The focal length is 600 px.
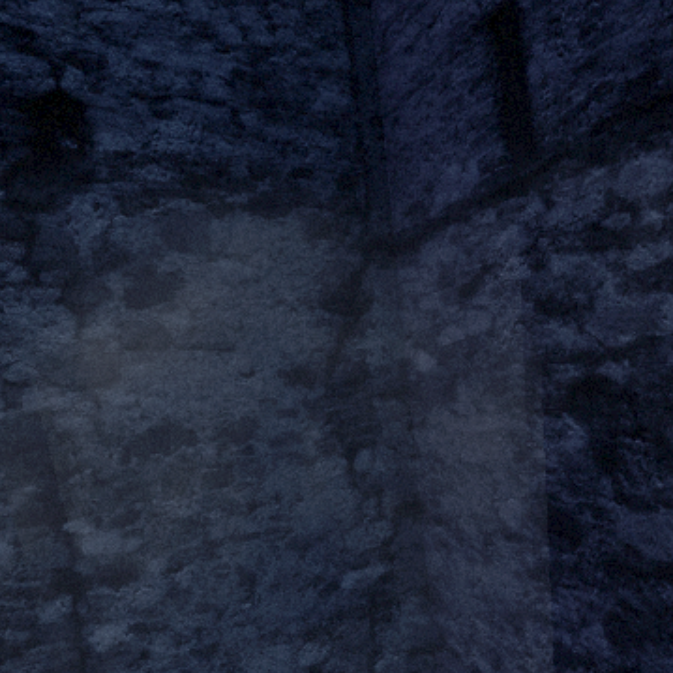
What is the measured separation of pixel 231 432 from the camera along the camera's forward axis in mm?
3102

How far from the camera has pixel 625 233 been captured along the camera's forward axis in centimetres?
214

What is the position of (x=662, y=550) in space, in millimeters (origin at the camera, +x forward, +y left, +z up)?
(2038, -1149, -751)

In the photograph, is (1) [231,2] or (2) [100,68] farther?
(1) [231,2]

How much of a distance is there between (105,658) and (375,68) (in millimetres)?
3536

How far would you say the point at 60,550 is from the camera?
272 centimetres

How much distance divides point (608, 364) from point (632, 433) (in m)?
0.27

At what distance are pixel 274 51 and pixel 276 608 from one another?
10.0ft

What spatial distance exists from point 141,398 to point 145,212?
0.93m

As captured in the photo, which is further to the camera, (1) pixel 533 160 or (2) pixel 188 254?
(2) pixel 188 254

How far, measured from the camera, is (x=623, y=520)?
2.19 metres

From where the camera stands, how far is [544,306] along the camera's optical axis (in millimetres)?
2521

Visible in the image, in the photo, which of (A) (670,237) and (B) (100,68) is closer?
(A) (670,237)

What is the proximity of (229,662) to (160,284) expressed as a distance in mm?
1896

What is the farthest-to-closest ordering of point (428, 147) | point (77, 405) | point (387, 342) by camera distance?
1. point (387, 342)
2. point (428, 147)
3. point (77, 405)

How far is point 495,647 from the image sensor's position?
289cm

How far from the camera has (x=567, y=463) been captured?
2432 millimetres

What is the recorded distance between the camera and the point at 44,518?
107 inches

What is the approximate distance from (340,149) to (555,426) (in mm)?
2067

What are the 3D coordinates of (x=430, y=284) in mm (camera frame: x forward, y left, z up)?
(3307, -530, 289)

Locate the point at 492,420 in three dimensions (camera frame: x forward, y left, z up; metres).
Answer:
(2.86, -0.76, -0.41)

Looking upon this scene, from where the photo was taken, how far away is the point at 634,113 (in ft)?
6.87

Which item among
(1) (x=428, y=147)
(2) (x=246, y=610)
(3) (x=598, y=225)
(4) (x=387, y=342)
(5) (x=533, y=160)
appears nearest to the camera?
(3) (x=598, y=225)
